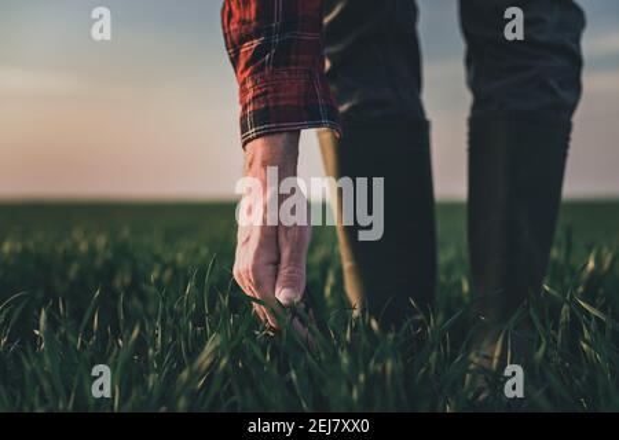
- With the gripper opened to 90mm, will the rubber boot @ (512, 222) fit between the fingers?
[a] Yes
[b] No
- [b]
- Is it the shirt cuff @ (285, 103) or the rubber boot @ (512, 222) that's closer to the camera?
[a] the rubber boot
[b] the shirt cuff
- [b]
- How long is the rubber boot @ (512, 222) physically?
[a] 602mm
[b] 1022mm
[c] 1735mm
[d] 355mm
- [d]
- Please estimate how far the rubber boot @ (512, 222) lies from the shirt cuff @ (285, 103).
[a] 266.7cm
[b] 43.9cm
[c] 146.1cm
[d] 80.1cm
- [b]
